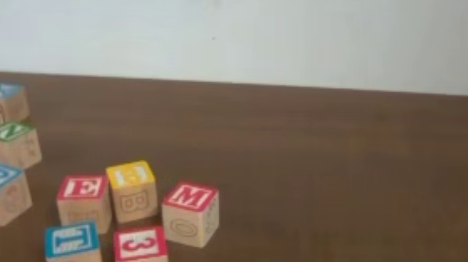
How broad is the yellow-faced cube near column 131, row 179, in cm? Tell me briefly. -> About 3.0 centimetres across.
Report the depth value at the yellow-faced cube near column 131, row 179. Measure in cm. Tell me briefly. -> Roughly 39.0 centimetres from the viewpoint.
